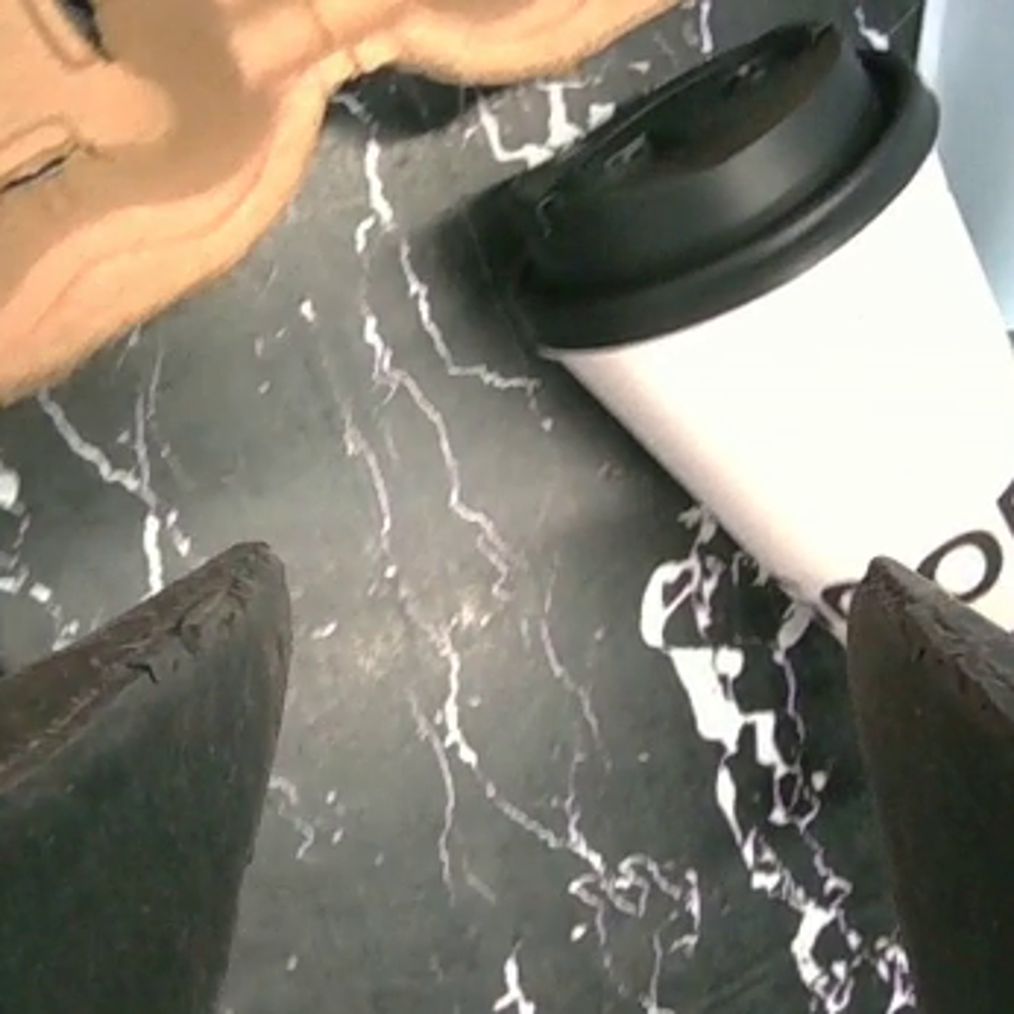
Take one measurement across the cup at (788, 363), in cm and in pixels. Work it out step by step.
Real size: about 7.6 cm
Endpoints: (620, 419), (991, 297)
Apparent size = sqrt((991 - 620)^2 + (419 - 297)^2) = 391 px
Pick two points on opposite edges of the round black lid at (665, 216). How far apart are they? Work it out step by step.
Real size: about 8.4 cm
Endpoints: (516, 300), (916, 78)
Apparent size = sqrt((916 - 516)^2 + (300 - 78)^2) = 457 px
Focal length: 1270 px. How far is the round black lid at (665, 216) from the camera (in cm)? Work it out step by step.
Depth = focal length * real size / apparent size = 1270 * 8.4 / 457 = 23.3 cm
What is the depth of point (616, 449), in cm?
29.6
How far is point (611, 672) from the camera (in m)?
0.300
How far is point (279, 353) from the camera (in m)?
0.264
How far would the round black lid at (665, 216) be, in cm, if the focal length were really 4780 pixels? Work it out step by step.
Depth = focal length * real size / apparent size = 4780 * 8.4 / 457 = 87.9 cm
